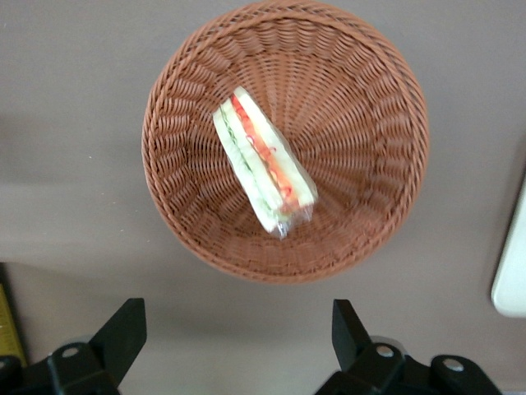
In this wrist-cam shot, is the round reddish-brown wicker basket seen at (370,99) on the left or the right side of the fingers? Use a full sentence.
In the photo, the round reddish-brown wicker basket seen at (370,99) is found to the right of the gripper.
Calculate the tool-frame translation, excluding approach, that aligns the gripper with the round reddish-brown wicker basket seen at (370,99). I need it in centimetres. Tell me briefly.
It's 12.7 cm right and 13.1 cm up.
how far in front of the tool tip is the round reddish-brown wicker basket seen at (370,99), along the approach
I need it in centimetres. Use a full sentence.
In the gripper's forward direction, the gap from the tips to the round reddish-brown wicker basket seen at (370,99) measures 20.5 cm.
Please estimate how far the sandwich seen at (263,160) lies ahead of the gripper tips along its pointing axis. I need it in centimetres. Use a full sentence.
Only counting the approach direction, the sandwich seen at (263,160) is forward of the fingertip plane by 13.3 cm.
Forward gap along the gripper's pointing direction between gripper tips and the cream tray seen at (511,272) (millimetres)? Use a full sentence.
In the pointing direction, the distance still to close between the jaws and the cream tray seen at (511,272) is 250 mm.
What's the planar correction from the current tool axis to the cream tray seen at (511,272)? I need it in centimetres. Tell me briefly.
The gripper should go 34.5 cm right and 8.6 cm down.
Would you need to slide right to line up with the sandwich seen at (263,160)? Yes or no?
yes
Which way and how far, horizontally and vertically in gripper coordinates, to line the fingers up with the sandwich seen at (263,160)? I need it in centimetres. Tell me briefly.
You'd move 1.1 cm right and 6.8 cm up.
